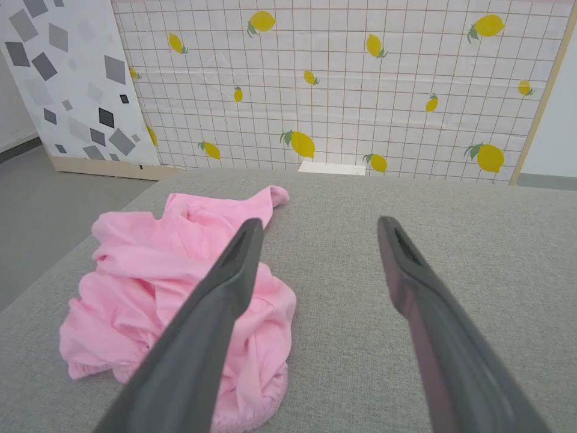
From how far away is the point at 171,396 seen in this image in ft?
0.186

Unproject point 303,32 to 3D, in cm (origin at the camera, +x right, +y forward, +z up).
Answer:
(4.1, 78.3, 50.6)

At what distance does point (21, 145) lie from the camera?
154.6 cm

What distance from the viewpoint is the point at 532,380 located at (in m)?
0.195

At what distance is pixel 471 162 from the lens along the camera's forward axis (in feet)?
2.843

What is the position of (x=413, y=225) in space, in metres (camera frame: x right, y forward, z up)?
(0.148, 0.341, -0.010)

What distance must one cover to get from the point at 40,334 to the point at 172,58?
889 mm

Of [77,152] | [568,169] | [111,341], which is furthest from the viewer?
[77,152]

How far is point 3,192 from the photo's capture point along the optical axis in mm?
1275

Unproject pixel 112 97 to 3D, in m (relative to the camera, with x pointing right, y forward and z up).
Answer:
(-0.620, 1.047, 0.421)

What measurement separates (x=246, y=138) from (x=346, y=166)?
0.358 meters

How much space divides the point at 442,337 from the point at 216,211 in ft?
1.026

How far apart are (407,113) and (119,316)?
864mm

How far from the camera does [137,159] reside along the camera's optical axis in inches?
46.99

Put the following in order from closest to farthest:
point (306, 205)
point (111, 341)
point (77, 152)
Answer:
1. point (111, 341)
2. point (306, 205)
3. point (77, 152)

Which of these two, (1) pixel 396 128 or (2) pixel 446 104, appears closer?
(2) pixel 446 104

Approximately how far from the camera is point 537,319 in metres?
0.230

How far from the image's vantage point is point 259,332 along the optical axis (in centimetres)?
20.6

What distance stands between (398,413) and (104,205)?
3.990 feet

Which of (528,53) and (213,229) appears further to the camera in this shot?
(528,53)

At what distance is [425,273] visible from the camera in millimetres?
84

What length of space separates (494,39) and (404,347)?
2.740ft

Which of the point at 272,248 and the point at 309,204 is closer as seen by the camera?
the point at 272,248
